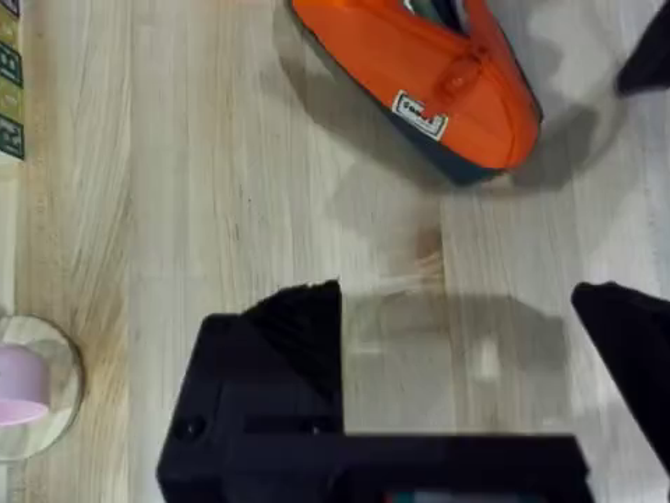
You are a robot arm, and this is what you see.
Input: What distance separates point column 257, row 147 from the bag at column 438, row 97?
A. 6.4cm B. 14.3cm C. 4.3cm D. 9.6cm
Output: B
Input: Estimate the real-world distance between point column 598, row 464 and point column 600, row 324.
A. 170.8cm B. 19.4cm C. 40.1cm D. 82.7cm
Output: B
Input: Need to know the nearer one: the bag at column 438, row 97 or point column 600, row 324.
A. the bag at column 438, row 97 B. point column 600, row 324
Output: B
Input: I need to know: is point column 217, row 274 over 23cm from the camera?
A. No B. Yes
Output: B
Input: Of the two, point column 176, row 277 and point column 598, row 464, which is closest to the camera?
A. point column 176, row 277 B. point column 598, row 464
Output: B
